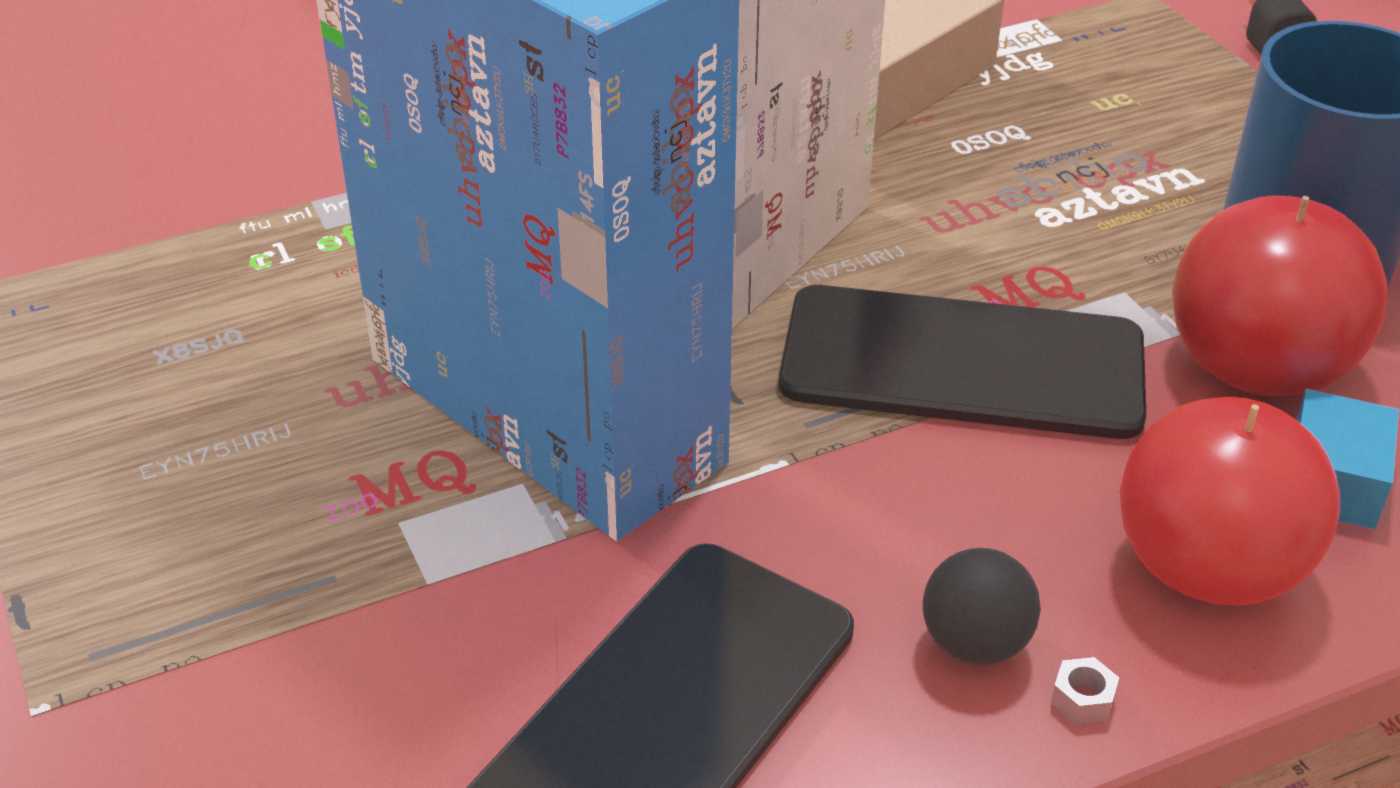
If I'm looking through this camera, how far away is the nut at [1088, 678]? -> 59.1 cm
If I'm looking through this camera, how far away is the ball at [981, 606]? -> 57.5 cm
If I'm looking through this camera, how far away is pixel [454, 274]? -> 63.3 cm
